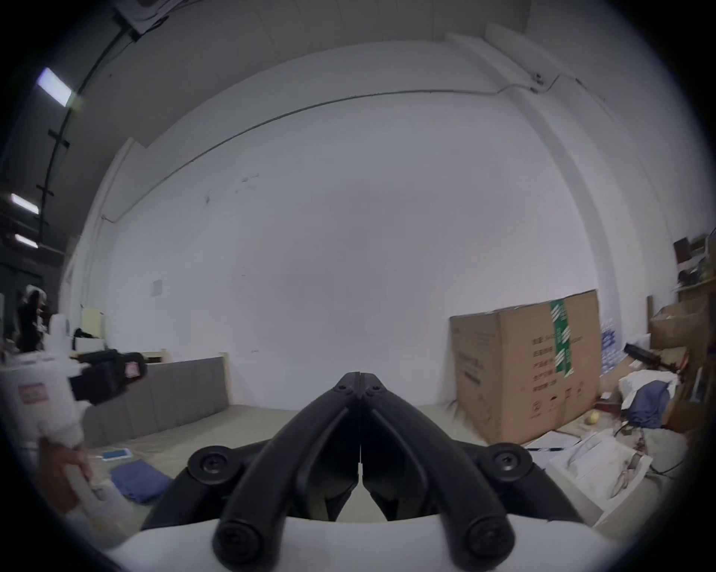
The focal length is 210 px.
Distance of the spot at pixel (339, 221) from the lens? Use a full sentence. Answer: In camera coordinates, the spot at pixel (339, 221) has a depth of 1.38 m.
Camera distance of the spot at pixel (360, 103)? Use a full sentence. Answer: The distance between the lens and the spot at pixel (360, 103) is 1.61 m.
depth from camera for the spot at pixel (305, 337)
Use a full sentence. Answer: The spot at pixel (305, 337) lies at roughly 1.26 m from the camera.
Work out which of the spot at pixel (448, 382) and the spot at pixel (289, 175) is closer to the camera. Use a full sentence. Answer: Comparing the spot at pixel (448, 382) with the spot at pixel (289, 175), the nearer to the camera is the spot at pixel (448, 382).
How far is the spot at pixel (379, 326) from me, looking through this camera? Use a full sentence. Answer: The depth of the spot at pixel (379, 326) is 1.21 m.
